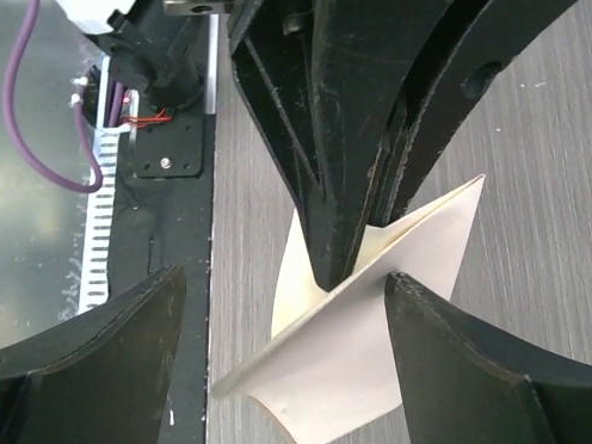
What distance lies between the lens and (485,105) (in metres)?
0.473

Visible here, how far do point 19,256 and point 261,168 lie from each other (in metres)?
0.258

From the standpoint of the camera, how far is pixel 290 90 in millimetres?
123

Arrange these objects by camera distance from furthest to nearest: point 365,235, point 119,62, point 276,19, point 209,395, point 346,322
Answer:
point 209,395 > point 119,62 > point 346,322 > point 365,235 > point 276,19

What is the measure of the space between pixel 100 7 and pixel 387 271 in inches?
11.90

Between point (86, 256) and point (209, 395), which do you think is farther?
point (86, 256)

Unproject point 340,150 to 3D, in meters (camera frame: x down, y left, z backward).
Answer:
(-0.016, -0.010, -0.103)

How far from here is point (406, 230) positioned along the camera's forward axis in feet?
0.446

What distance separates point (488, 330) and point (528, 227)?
1.289 feet

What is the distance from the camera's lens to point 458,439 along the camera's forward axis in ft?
0.285

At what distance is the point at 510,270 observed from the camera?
1.429ft

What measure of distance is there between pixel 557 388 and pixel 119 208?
461mm

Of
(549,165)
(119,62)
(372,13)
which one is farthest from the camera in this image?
(549,165)

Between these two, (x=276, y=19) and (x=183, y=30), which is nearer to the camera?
(x=276, y=19)

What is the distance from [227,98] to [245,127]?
3.9cm

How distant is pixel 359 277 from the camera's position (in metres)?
0.141

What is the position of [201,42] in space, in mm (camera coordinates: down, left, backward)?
(-196, 103, -508)

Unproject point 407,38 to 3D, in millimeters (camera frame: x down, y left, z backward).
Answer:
(-31, -19, -79)

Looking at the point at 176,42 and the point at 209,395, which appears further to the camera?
the point at 209,395

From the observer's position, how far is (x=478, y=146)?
46.4cm

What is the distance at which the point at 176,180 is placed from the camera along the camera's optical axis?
18.53 inches

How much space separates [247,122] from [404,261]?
0.367 metres

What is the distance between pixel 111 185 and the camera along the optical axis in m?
0.474
